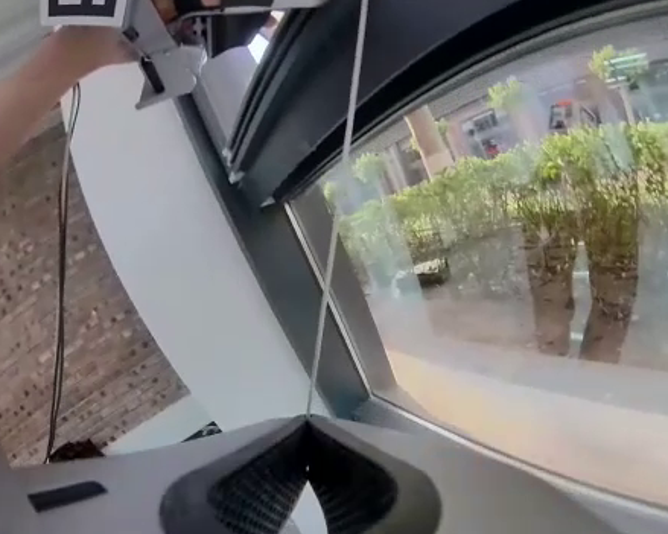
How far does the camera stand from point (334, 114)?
8.25 inches

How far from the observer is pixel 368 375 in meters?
0.602

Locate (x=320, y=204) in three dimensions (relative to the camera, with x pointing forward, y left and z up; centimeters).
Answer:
(55.4, 3.2, 15.1)

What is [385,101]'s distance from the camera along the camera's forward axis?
207 millimetres

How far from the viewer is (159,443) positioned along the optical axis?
40.05 inches

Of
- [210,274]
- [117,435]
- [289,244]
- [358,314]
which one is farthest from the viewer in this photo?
[117,435]

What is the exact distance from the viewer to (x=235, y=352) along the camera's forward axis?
451 millimetres

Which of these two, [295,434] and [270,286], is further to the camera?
[270,286]

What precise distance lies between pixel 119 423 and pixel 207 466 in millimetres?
1847

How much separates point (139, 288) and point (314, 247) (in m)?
0.383

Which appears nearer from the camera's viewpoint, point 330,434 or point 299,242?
point 330,434

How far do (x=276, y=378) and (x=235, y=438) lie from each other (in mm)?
483

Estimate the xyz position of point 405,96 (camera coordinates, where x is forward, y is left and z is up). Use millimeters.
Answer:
(201, -71, 167)

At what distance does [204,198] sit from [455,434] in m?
0.745

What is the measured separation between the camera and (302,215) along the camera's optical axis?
0.524m

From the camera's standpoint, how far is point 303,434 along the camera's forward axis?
3.43 inches

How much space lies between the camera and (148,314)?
1.175ft

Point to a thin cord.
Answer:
(343, 168)
